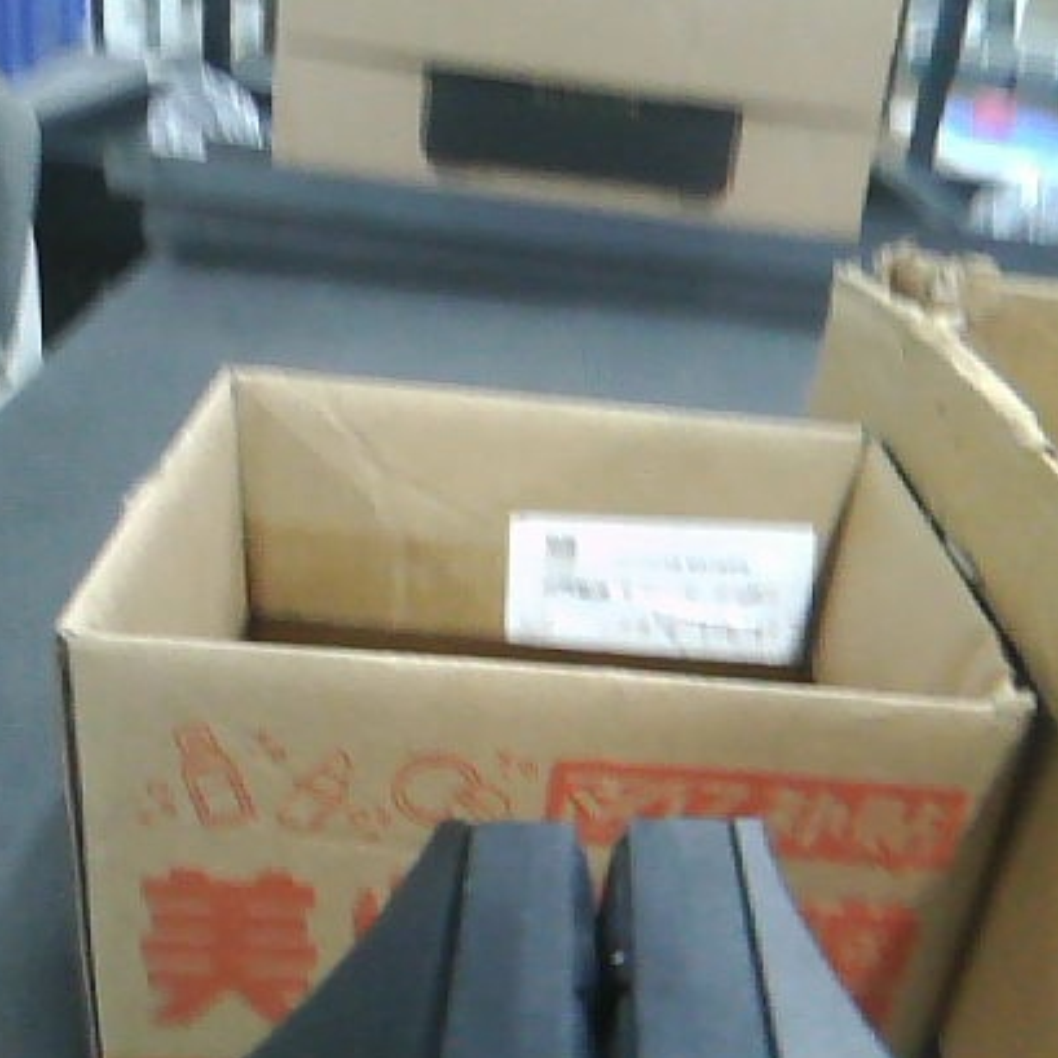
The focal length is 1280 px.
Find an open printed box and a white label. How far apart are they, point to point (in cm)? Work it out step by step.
Open printed box: at (296, 834), depth: about 27.1 cm
White label: at (660, 585), depth: about 40.3 cm
Gap across the image: about 9.9 cm
Depth gap = 40.3 - 27.1 = 13.2 cm
Distance = sqrt(gap across the image^2 + depth gap^2) = sqrt(9.9^2 + 13.2^2) = 16.5 cm
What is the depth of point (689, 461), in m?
0.394
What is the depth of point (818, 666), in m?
0.407
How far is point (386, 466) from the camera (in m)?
0.394
